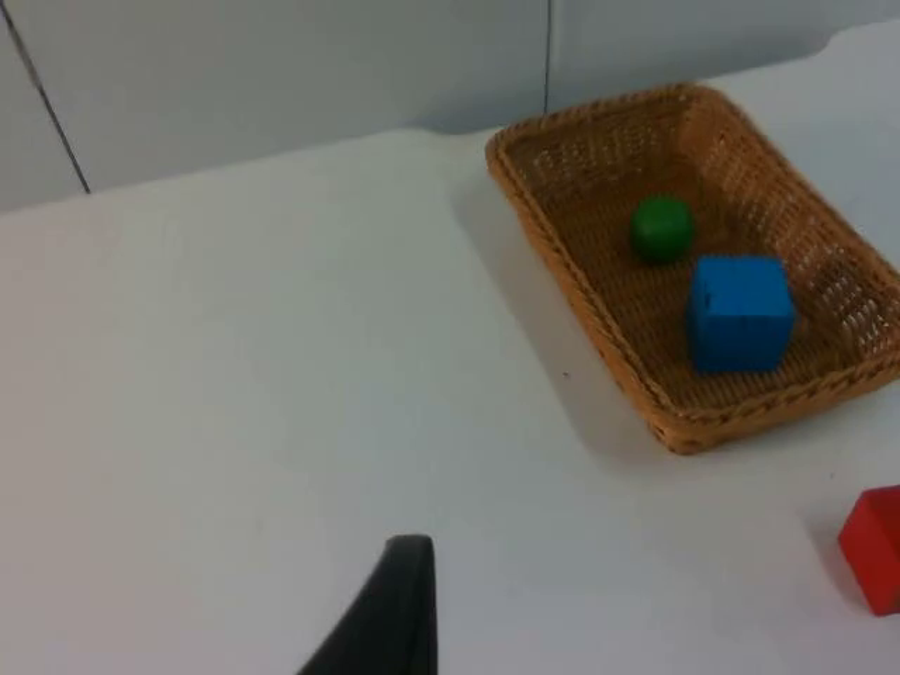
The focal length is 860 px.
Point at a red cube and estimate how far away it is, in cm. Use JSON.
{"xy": [878, 547], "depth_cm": 43.1}
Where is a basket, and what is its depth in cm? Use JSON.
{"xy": [563, 259], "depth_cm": 53.8}
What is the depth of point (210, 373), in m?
0.58
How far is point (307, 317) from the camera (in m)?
0.61
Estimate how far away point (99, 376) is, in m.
0.58
